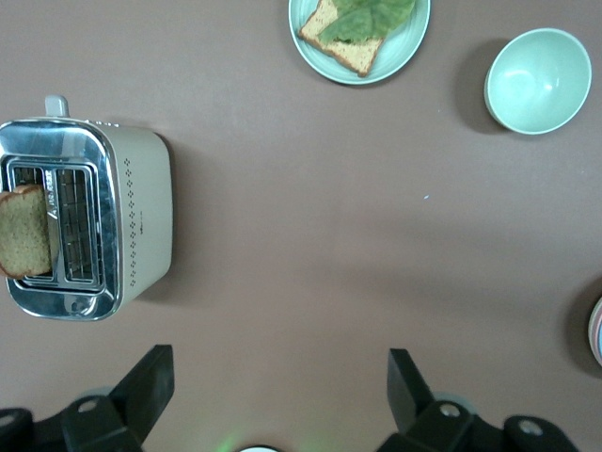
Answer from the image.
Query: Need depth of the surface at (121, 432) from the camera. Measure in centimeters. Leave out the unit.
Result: 8.7
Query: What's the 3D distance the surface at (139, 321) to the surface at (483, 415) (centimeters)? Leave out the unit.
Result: 64.0
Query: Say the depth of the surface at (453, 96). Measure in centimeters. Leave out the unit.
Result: 54.9
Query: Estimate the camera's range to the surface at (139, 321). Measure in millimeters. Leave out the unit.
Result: 652
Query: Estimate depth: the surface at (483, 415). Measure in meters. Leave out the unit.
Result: 0.649
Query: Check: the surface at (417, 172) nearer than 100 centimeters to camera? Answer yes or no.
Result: Yes.
